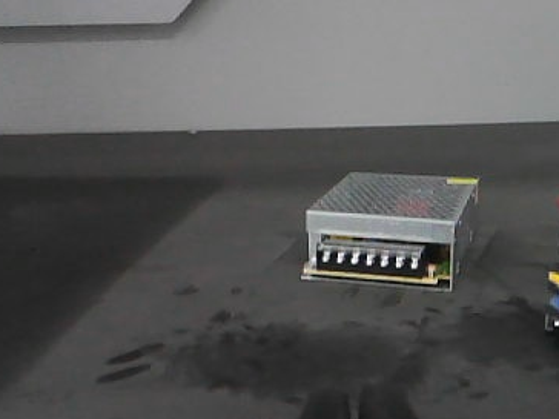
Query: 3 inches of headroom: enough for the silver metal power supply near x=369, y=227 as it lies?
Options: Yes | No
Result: Yes
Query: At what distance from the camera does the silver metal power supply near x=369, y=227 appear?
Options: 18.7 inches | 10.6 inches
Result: 18.7 inches
